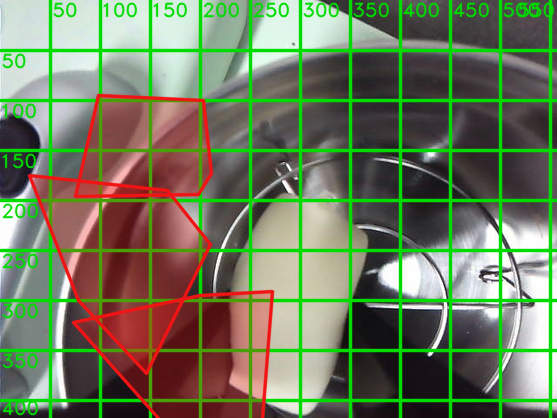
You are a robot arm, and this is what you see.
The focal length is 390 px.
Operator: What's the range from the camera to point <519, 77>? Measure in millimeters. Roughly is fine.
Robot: 87 millimeters
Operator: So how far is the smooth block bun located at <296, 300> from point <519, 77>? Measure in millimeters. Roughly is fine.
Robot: 72 millimeters
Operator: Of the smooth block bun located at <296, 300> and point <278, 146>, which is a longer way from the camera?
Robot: point <278, 146>
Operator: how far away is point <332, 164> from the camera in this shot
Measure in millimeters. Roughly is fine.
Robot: 146 millimeters
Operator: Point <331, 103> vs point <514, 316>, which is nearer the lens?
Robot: point <331, 103>
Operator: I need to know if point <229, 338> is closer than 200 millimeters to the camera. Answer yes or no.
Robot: yes
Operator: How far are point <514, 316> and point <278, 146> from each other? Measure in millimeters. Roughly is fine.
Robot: 110 millimeters
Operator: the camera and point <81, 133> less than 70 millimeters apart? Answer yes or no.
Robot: no
